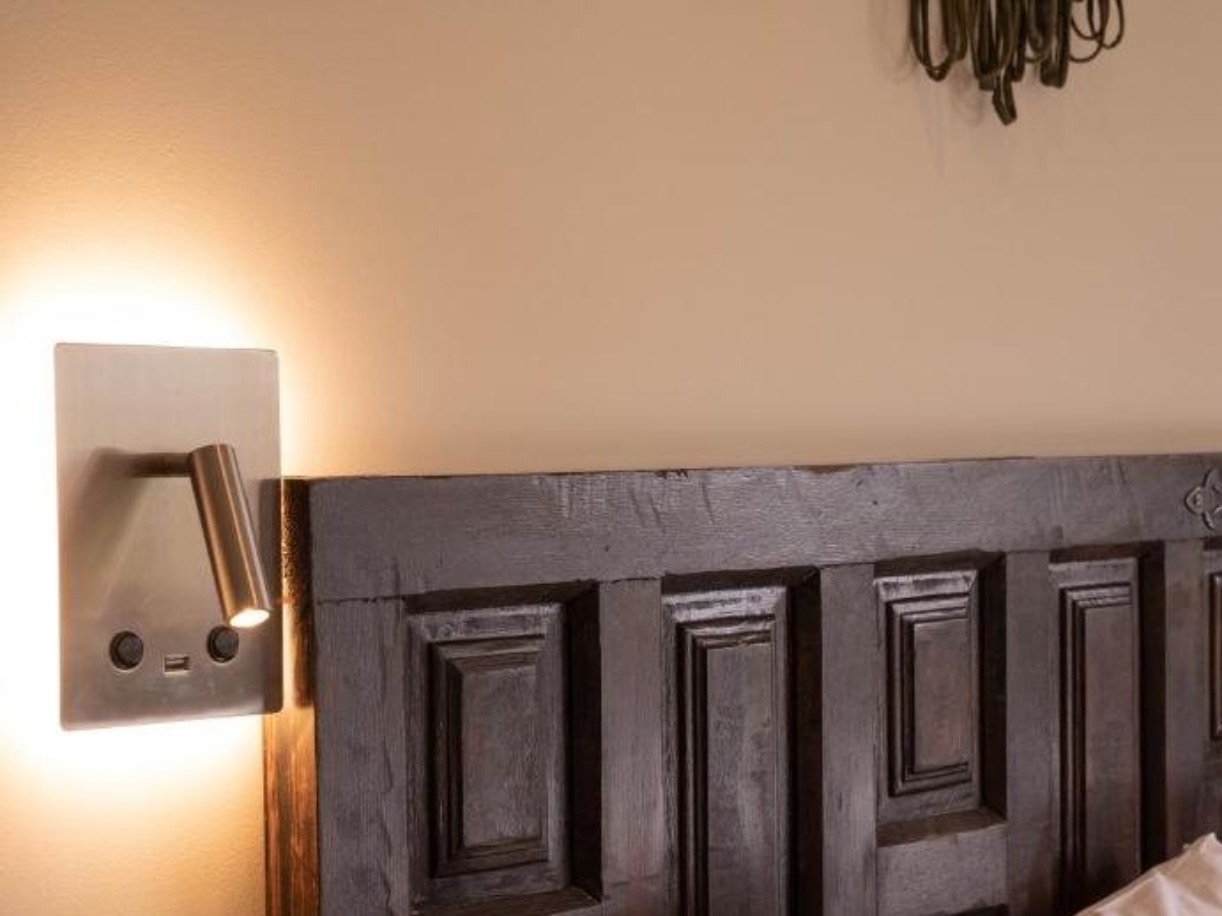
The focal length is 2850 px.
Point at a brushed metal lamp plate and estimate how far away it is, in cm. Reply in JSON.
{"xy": [158, 529], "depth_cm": 152.4}
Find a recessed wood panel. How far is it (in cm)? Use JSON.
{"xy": [733, 794], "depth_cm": 172.0}
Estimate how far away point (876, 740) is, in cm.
179.0
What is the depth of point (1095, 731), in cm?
191.7
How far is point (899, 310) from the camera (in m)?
1.855
